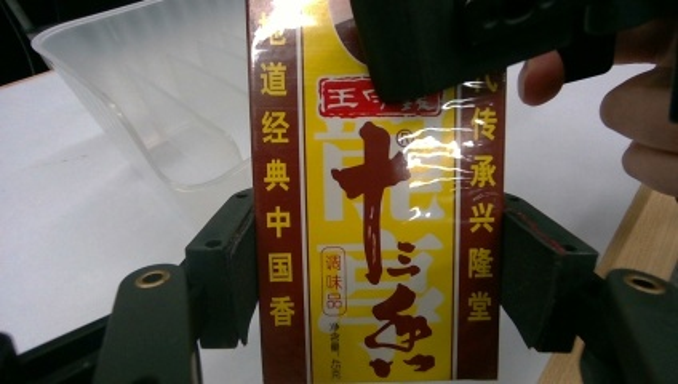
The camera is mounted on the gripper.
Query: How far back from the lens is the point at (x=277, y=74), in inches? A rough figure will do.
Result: Approximately 3 inches.
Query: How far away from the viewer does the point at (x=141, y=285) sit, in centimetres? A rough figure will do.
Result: The depth is 6 centimetres.
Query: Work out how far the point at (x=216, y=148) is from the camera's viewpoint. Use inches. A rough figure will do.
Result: That's 8 inches.
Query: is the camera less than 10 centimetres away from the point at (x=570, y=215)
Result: No
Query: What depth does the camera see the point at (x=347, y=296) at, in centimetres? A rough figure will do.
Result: Roughly 8 centimetres.
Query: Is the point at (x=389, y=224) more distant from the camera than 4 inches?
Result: No
